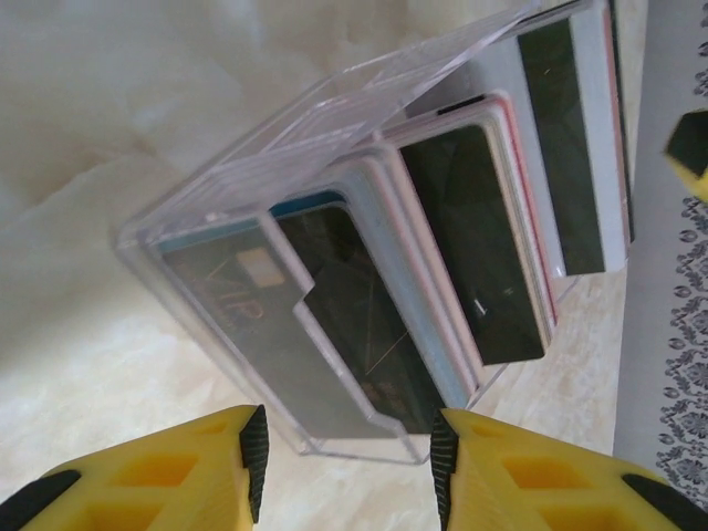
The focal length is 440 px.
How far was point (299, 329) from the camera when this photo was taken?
0.368 ft

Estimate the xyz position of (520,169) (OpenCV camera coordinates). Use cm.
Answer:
(4.5, -2.6, 11.2)

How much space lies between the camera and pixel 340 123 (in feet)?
0.367

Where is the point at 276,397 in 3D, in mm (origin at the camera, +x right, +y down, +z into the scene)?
(-24, 43, 145)

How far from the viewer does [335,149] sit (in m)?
0.094

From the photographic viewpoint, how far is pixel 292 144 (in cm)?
11.8

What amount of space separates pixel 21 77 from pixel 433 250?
10.1 centimetres

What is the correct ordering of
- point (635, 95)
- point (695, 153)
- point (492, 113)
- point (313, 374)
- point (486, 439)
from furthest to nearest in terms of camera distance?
1. point (635, 95)
2. point (695, 153)
3. point (313, 374)
4. point (492, 113)
5. point (486, 439)

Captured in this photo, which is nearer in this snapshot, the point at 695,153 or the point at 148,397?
the point at 148,397

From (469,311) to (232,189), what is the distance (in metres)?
0.076

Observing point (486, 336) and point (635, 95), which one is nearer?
point (486, 336)

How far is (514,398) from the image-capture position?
293 millimetres

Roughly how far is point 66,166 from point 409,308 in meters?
0.088

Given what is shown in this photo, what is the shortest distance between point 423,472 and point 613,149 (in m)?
0.176

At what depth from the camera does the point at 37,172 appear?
9.8cm

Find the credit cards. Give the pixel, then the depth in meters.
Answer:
[470, 238], 0.115 meters

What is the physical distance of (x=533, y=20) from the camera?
4.36 inches

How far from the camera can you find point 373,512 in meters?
0.200
